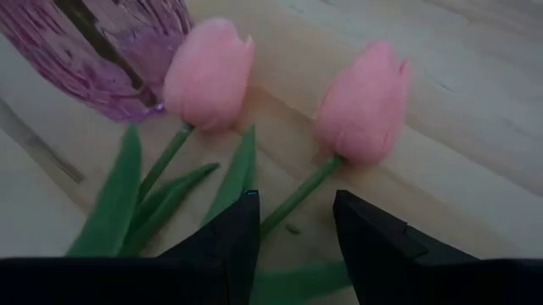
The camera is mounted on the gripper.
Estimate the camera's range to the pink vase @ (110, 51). Relative to the camera, the pink vase @ (110, 51) sits at a depth of 0.102 meters.
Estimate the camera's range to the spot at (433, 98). Relative to the camera, the spot at (433, 98) sits at a depth of 0.122 meters.
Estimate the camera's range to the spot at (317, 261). Relative to the camera, the spot at (317, 261) sits at a depth of 0.106 meters.
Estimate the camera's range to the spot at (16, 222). Relative to the camera, the spot at (16, 222) sits at a depth of 0.123 meters.
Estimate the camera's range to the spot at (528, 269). Relative to the camera, the spot at (528, 269) sits at a depth of 0.035 meters.
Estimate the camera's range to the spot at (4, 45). Relative to the camera, the spot at (4, 45) sits at a depth of 0.158 meters.
